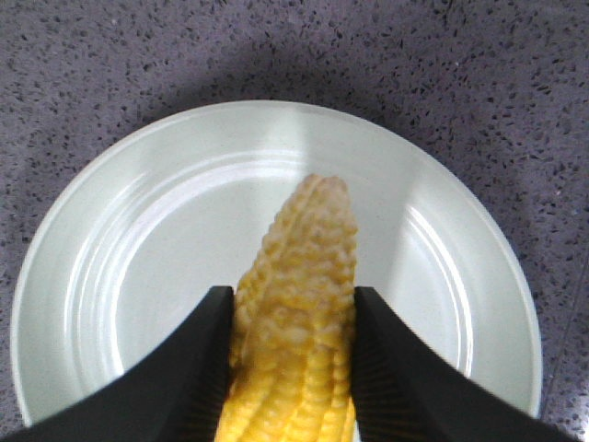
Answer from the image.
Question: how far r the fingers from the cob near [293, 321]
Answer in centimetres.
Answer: 1.9

